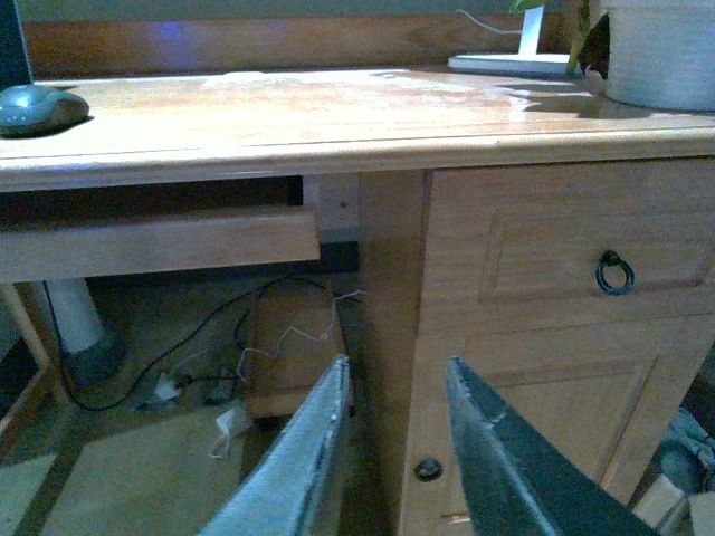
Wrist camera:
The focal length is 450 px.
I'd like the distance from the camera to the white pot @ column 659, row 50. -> 440 millimetres
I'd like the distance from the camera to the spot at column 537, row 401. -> 567 millimetres
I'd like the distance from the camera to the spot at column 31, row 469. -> 975 millimetres
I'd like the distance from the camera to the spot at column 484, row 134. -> 382 millimetres
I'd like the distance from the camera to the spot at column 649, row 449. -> 671 millimetres
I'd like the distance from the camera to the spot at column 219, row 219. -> 371 millimetres
